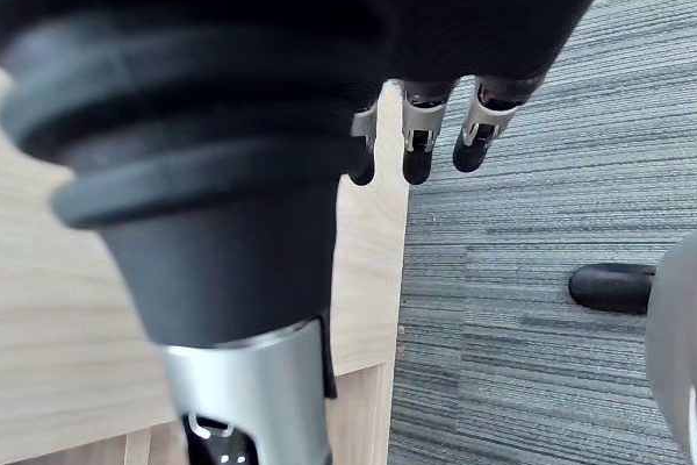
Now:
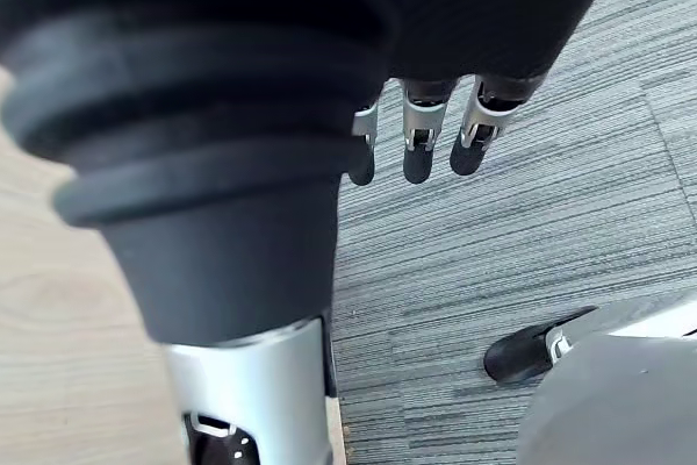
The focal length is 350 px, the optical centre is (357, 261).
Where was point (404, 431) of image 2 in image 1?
[459, 344]
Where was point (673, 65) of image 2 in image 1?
out of view
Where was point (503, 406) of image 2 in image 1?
[572, 343]
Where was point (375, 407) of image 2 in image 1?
[435, 316]
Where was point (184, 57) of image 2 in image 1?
on the gripper
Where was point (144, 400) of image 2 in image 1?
hidden
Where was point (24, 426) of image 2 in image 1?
hidden
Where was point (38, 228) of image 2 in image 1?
hidden
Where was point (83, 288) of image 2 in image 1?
hidden
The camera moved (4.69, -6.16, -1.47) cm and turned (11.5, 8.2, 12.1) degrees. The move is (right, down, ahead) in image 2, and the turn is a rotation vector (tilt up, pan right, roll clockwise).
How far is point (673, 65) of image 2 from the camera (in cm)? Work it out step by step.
Same point in image 1: out of view, so can't triangulate
Depth: about 51.3 cm
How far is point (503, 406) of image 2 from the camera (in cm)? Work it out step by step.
Same point in image 1: (572, 343)
Lens distortion: small
With the camera's turn undone = (572, 343) rotated by (-11.5, -8.2, -12.1) degrees = (537, 369)
Shift in y = 369 - 406 = -37 px
Pixels from centre = 369 - 261 = 108 px
Depth = (focal length * move down - pixels from centre * move ahead) / shift = (350 * (-6.16) - 108 * (-1.47)) / (-37) = (-2156 - (-158.76)) / (-37) = -1997.24 / (-37) = 54.0 cm
